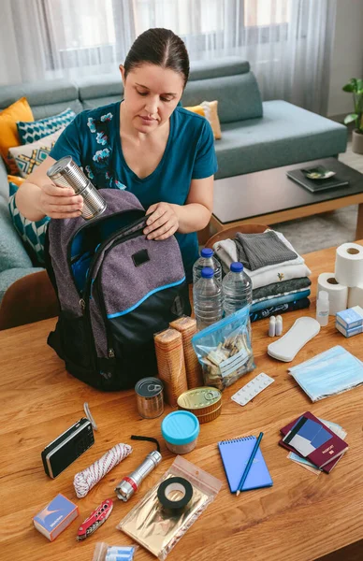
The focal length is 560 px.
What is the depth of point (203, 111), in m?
3.854
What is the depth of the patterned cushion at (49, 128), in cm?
335.4
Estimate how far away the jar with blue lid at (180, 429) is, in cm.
110.3
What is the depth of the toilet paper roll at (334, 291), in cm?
144.6
